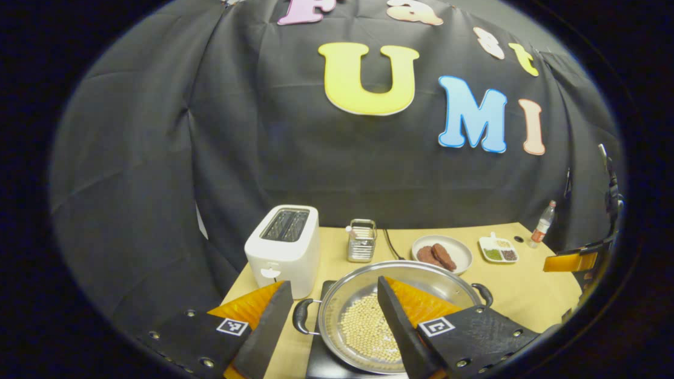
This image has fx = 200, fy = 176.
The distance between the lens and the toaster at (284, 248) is 348 millimeters.
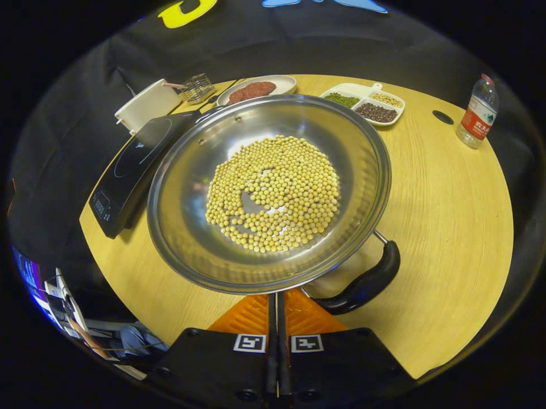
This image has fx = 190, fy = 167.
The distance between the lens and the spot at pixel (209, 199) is 213 millimeters.
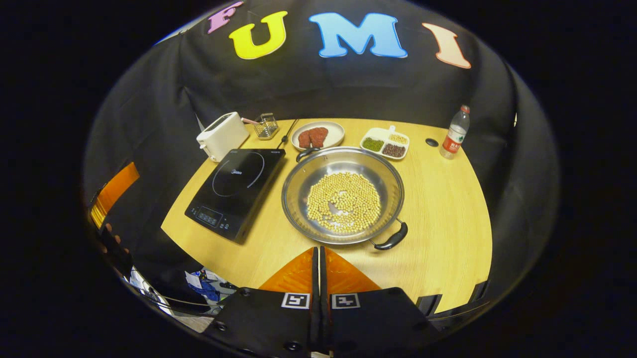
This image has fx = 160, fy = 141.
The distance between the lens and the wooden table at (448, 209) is 324 millimeters.
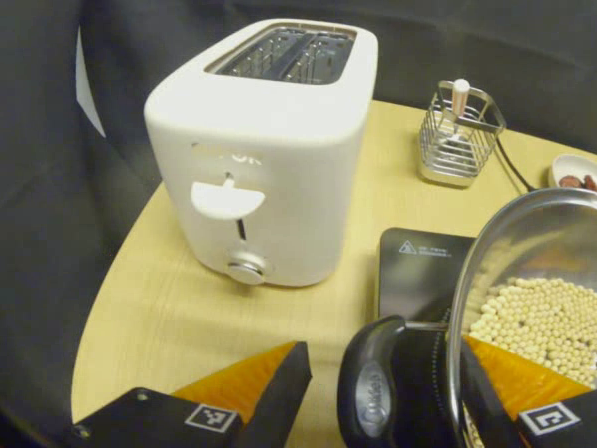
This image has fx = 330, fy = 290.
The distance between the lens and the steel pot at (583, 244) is 179 millimeters.
